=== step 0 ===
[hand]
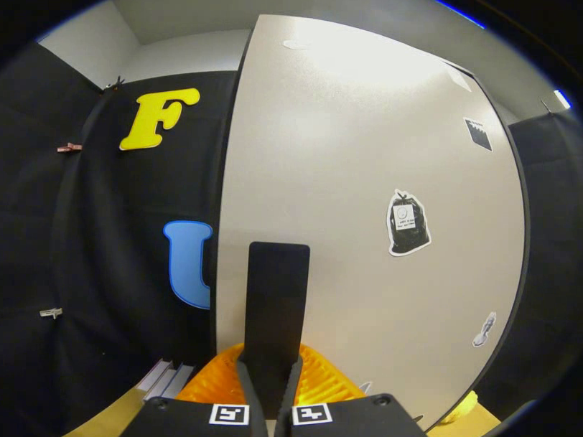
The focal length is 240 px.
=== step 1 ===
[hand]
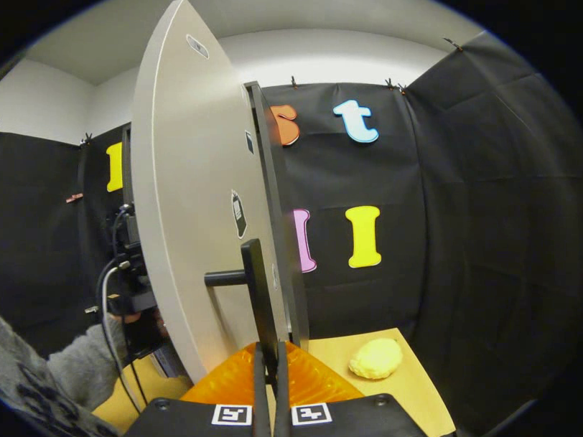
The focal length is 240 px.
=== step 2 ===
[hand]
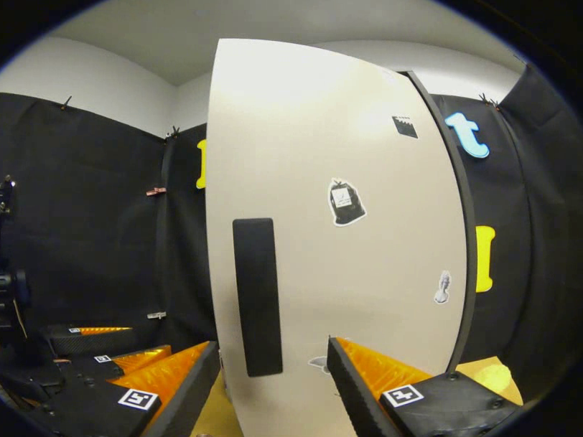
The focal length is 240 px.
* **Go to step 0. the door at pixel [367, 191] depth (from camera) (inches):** 6.8
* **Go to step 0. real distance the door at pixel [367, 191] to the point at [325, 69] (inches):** 6.0
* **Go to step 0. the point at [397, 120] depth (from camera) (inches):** 7.2
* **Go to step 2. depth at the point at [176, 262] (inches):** 39.0
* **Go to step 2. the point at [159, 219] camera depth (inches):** 41.7
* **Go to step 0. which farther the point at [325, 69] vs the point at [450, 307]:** point at [325, 69]
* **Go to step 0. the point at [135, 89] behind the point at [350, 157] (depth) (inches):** 21.4
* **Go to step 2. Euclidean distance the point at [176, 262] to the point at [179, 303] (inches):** 8.8
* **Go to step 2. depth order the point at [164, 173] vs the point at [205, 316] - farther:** point at [164, 173]
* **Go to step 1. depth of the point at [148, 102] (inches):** 3.3
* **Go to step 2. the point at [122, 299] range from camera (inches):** 29.3
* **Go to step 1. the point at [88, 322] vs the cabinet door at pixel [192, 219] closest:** cabinet door at pixel [192, 219]
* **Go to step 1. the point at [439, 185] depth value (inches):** 33.0
